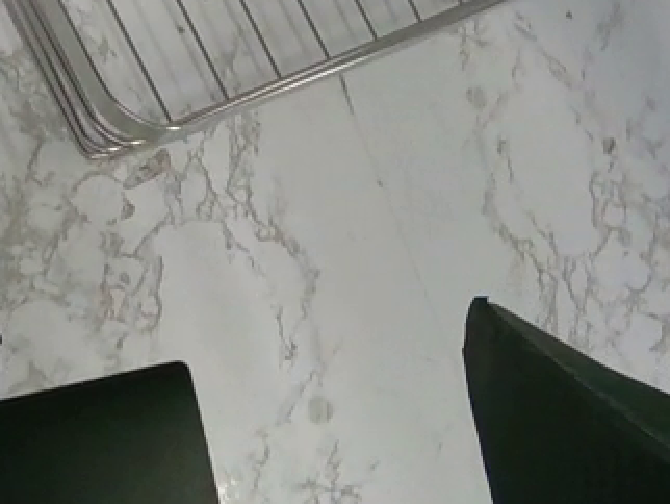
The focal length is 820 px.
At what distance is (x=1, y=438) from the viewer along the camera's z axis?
309 mm

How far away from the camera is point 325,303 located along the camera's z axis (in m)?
0.392

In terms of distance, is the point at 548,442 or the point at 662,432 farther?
the point at 548,442

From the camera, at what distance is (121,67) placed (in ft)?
1.185

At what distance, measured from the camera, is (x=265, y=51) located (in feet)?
1.309

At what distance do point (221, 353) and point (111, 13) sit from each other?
163mm

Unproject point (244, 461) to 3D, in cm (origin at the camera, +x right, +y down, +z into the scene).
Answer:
(-4.1, 9.2, 35.9)

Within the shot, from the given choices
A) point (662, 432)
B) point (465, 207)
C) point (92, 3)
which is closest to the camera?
point (662, 432)

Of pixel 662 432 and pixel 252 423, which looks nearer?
pixel 662 432

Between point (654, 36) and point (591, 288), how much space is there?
179 mm

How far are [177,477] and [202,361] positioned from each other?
50 millimetres

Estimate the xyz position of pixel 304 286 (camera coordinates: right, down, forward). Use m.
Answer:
(-0.015, 0.016, 0.388)

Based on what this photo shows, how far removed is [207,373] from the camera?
357 millimetres

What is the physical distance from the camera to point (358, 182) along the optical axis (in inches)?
16.24

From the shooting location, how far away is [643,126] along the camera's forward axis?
518 mm

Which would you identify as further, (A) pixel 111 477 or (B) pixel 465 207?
(B) pixel 465 207

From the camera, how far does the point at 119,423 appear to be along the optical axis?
1.091 feet

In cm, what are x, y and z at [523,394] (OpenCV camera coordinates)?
(2.7, 2.1, 12.4)

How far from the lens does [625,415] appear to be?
9.7 centimetres

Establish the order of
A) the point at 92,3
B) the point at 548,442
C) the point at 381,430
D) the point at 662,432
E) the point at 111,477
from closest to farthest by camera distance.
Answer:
the point at 662,432 → the point at 548,442 → the point at 111,477 → the point at 92,3 → the point at 381,430

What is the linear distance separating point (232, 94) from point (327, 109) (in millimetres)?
52

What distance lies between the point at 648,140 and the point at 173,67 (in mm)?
302

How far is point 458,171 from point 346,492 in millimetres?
176
